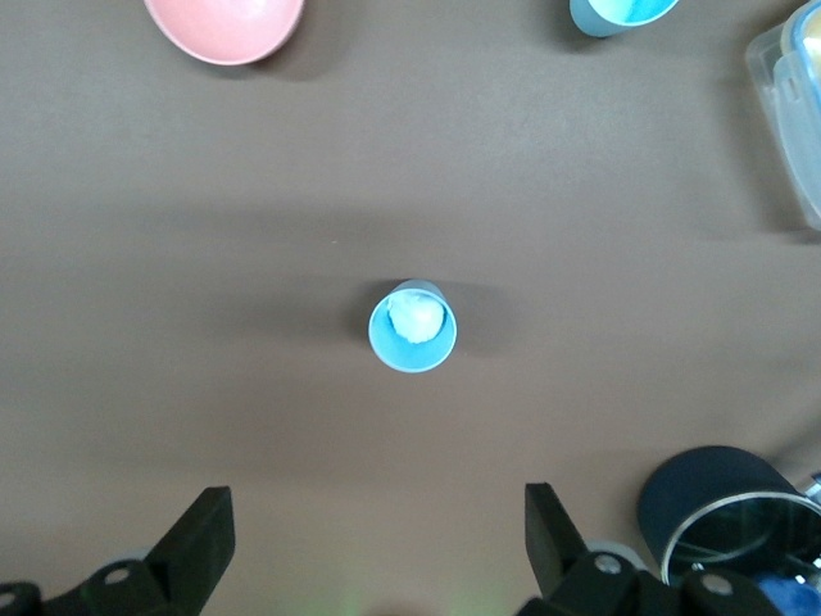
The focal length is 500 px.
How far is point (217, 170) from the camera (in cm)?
48.1
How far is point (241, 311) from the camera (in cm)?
52.4
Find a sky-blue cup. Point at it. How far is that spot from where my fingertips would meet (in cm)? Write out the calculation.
Where the fingertips would meet: pixel (381, 490), depth ≈ 16.4 cm
Sky-blue cup: pixel (406, 356), depth ≈ 47.8 cm
Ahead = object depth - fingertip depth = 47.8 - 16.4 = 31.4 cm
Right of the fingertips ≈ 0.3 cm
Down from the fingertips ≈ -1.6 cm
Straight-line distance = √(ahead² + right² + down²) = √(31.4² + 0.3² + (-1.6)²) = 31.4 cm
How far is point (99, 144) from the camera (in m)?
0.481
